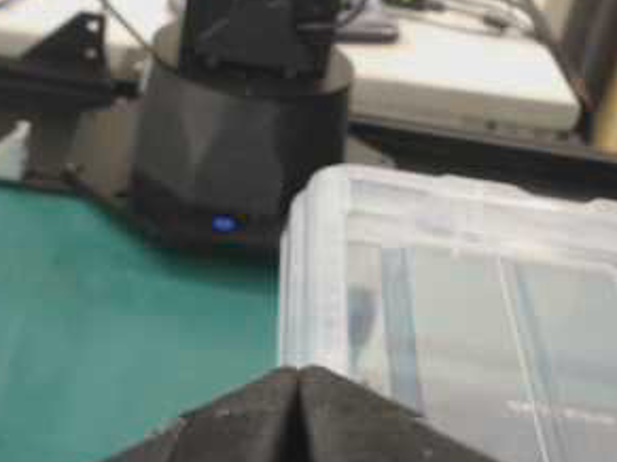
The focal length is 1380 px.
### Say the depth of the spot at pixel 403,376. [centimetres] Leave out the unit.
53.9

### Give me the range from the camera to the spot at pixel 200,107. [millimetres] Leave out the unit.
739

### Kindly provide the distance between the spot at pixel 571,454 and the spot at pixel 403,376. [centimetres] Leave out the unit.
8.8

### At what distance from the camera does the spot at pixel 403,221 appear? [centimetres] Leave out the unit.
50.8

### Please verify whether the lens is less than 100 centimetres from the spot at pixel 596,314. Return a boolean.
True

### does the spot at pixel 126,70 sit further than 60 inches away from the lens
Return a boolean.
False

